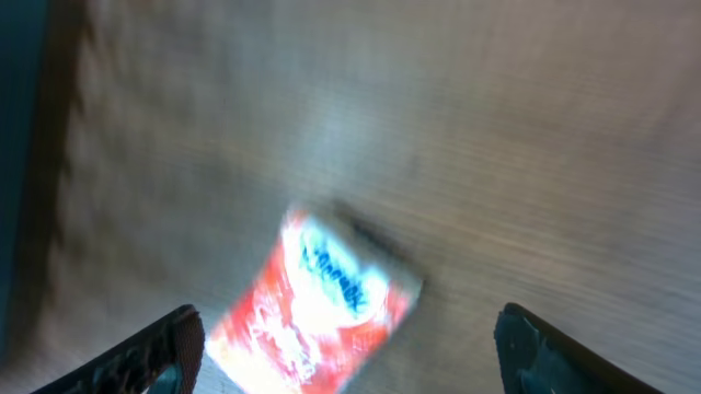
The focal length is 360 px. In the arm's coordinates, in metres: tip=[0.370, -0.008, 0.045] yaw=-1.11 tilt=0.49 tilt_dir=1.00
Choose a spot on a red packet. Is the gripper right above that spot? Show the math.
Red packet: at (326, 302)
Where the gripper would land: (376, 283)
Offset right in the picture ≈ -0.019 m
Offset up in the picture ≈ -0.009 m
Picture right, in the arm's axes = (cos(yaw), sin(yaw)) = (cos(-1.11), sin(-1.11)) = (0.445, -0.896)
Picture up, in the arm's axes = (-sin(yaw), cos(yaw)) = (0.896, 0.445)
Move = offset right × picture right + offset up × picture up = -0.019 × (0.445, -0.896) + (-0.009) × (0.896, 0.445) = (-0.017, 0.013) m
Goal = tip + move = (0.370, -0.008) + (-0.017, 0.013) = (0.353, 0.005) m
Length of the move = √((-0.017)² + 0.013²) = 0.021 m
Lined up (within 0.02 m)? 0.021 ≥ 0.02, so no
